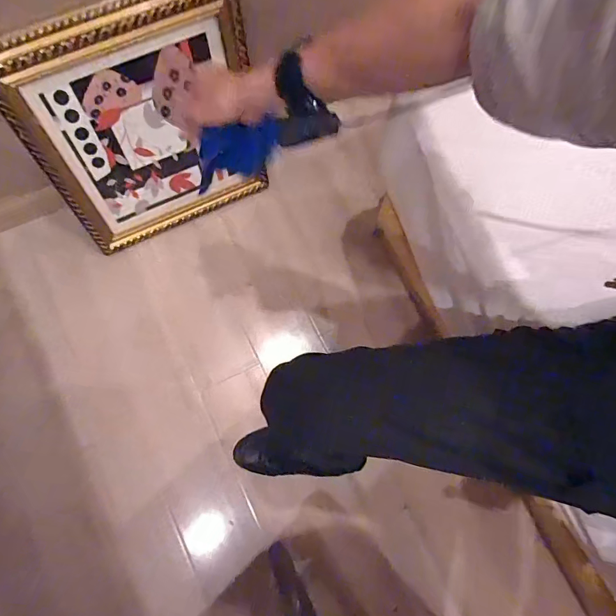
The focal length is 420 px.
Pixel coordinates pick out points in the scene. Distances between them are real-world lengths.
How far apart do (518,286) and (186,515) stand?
77.8 cm

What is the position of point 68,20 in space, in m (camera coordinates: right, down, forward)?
(-0.363, -0.434, 0.623)

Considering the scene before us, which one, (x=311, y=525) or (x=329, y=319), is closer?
(x=311, y=525)

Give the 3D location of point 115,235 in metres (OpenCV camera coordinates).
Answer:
(-0.448, -0.168, 0.943)

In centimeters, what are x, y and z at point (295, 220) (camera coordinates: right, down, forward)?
(-3.6, -21.8, 106.0)

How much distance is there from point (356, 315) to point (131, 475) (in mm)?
639

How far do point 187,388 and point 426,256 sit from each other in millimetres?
579

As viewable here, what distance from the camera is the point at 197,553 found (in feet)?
2.742

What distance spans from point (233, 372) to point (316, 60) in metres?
0.661

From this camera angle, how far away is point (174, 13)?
680 millimetres

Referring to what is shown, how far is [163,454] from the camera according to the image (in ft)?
2.980

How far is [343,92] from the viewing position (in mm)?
462

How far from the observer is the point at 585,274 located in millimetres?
528

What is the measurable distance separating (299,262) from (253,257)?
11.3 cm

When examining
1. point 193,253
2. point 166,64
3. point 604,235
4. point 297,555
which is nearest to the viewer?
point 604,235

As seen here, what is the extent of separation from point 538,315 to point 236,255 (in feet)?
2.208

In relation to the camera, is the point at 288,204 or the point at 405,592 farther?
the point at 288,204

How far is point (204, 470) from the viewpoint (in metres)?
0.894

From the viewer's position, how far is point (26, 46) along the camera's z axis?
0.602m

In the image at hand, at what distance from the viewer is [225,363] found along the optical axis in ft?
3.088

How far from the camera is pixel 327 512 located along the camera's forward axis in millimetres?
883

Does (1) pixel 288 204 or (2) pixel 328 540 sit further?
(1) pixel 288 204

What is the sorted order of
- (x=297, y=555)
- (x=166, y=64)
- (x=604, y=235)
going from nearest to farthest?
1. (x=604, y=235)
2. (x=166, y=64)
3. (x=297, y=555)
